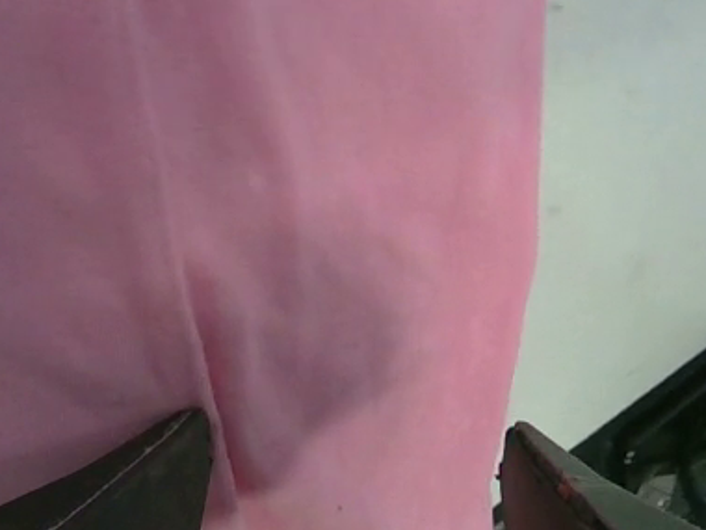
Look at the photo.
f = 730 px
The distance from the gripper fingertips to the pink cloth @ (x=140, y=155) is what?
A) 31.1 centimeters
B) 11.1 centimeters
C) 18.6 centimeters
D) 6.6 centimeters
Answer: D) 6.6 centimeters
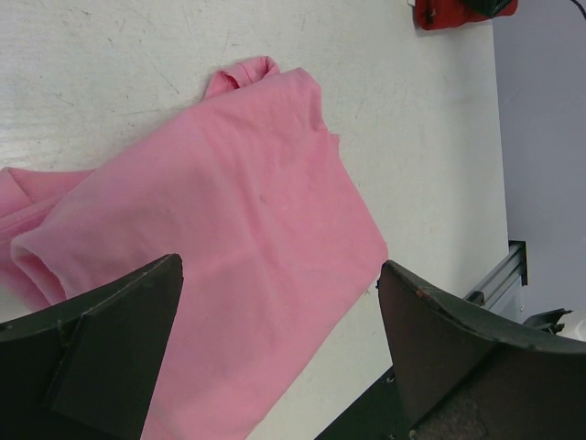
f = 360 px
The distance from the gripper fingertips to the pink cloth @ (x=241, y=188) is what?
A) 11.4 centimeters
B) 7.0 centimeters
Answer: A) 11.4 centimeters
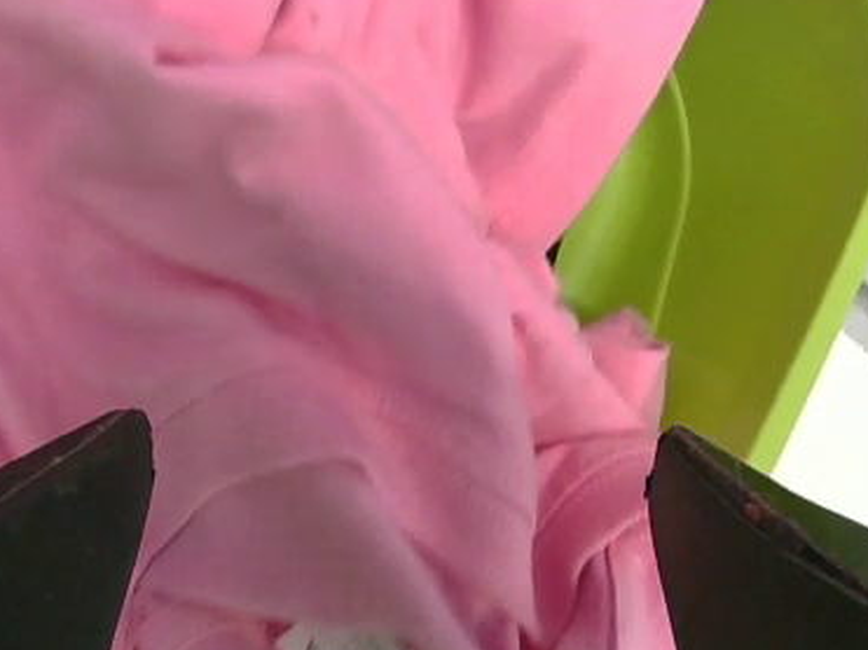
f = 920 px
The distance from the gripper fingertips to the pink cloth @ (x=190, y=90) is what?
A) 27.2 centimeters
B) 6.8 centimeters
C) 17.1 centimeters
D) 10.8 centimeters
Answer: B) 6.8 centimeters
